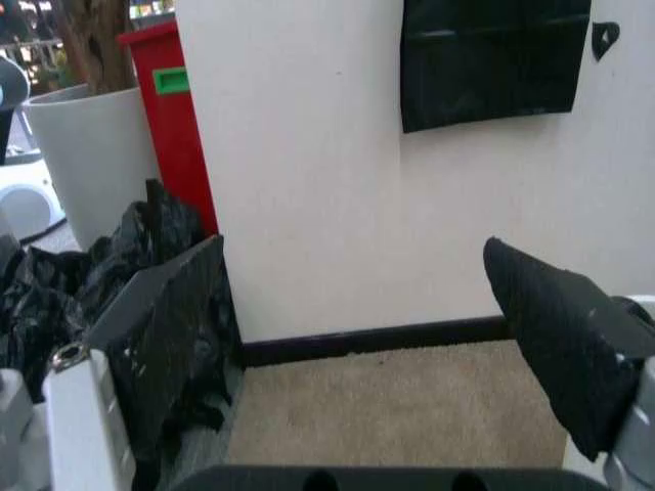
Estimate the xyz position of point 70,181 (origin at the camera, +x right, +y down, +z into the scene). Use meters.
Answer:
(-0.534, -0.110, 0.681)

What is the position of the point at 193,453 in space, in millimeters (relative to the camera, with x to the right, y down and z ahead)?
(-272, 316, 681)

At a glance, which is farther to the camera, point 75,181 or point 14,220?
point 14,220

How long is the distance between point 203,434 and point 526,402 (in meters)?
0.687

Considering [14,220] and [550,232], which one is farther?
[14,220]

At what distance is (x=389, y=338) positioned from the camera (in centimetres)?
81.6

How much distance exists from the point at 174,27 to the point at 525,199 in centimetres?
74.2

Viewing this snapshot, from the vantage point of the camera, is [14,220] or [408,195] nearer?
[408,195]

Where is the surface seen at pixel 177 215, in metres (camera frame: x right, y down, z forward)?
(-0.314, -0.057, 0.699)

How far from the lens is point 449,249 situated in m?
0.729

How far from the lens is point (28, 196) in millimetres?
1131

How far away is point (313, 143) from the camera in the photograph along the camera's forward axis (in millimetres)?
641

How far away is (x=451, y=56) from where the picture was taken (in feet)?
1.801

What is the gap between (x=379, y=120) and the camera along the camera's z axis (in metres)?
0.626

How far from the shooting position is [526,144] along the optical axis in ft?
2.112

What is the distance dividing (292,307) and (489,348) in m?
0.483

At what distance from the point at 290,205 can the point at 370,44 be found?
10.93 inches

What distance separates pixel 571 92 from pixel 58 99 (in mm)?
1120

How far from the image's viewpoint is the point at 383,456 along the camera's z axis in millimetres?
632

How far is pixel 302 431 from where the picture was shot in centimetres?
69.4

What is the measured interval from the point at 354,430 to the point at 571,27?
2.200ft
